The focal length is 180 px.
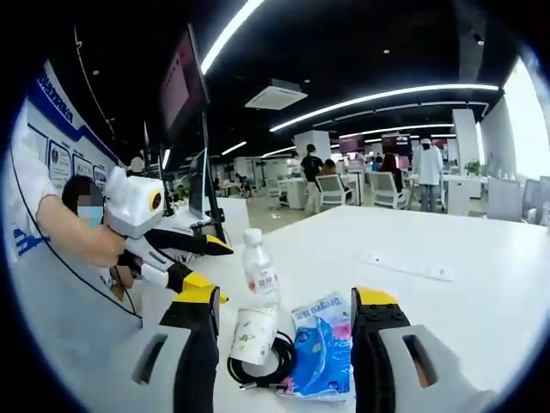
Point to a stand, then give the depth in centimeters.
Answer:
[186,95], 45.8 centimeters

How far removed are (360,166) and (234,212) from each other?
263.2 centimetres

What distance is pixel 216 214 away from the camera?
2.416 feet

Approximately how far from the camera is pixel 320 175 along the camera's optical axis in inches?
116.71

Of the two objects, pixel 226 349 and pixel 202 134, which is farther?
pixel 202 134

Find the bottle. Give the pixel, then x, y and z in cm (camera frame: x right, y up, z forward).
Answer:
[260,271], at (-3.9, -10.9, 30.1)

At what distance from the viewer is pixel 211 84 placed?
237.7 centimetres

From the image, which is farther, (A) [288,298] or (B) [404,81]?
(B) [404,81]

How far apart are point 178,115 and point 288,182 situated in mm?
3987

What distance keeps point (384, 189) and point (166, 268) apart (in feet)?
9.083

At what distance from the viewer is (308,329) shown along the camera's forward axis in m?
0.244

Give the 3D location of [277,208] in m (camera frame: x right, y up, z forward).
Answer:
(-0.156, 0.004, 4.817)

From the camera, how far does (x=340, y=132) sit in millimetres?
5307

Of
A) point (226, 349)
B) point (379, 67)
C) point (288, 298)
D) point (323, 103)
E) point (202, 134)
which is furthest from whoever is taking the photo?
point (323, 103)

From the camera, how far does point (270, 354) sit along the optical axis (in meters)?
0.221

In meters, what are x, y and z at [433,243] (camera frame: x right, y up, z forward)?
(0.503, -0.118, 0.445)

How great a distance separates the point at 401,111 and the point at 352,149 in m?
2.699

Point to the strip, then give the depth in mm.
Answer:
(408, 265), 387 mm

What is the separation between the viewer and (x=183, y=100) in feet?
1.586

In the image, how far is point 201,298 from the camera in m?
0.086
